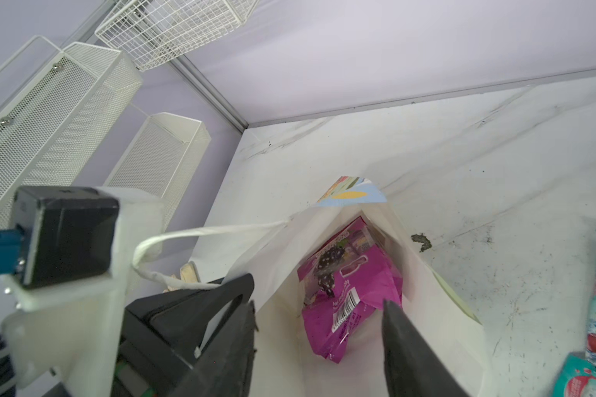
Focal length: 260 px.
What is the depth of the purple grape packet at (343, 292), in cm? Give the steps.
Physical size ≈ 12.6 cm
Edge pixels: (304, 326), (387, 255)
Size in the image = √((387 − 304)² + (326 − 255)²) = 109 px
Distance = focal length × physical size ÷ size in the image = 260 × 12.6 ÷ 109 = 30.1 cm
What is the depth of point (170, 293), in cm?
16.6
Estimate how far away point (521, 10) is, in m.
0.389
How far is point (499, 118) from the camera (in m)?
0.445
